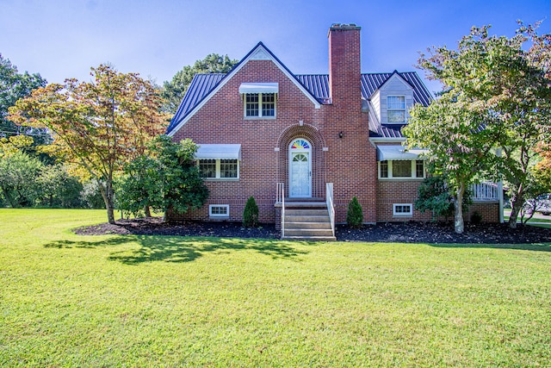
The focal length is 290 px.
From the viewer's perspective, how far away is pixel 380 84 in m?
15.8

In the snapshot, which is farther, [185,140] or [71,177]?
[71,177]

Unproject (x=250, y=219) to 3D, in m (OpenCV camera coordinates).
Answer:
(-1.02, 1.46, 12.19)

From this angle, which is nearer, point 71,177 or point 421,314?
point 421,314

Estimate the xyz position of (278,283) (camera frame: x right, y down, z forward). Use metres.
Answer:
(0.06, 1.84, 5.47)

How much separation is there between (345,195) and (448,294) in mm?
7989

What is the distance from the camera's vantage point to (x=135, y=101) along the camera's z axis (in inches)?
479

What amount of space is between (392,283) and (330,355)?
2.69 metres

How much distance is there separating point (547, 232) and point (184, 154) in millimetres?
14879

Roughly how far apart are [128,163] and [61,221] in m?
5.48

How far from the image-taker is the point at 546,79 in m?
8.34

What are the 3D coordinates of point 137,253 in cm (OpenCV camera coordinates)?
(-353, 178, 751)

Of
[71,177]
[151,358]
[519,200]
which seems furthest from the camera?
[71,177]

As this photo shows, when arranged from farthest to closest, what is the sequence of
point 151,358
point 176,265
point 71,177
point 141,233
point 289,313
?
1. point 71,177
2. point 141,233
3. point 176,265
4. point 289,313
5. point 151,358

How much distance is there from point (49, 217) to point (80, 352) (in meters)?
15.1

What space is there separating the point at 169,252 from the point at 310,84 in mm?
12460

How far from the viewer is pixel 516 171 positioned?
35.1 feet

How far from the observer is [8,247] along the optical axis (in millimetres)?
7816

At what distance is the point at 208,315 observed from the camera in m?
4.15

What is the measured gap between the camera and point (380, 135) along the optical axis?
13.6 metres

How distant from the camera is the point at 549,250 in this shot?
8641mm

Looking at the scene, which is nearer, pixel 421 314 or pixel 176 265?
pixel 421 314

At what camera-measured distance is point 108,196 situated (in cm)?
1245
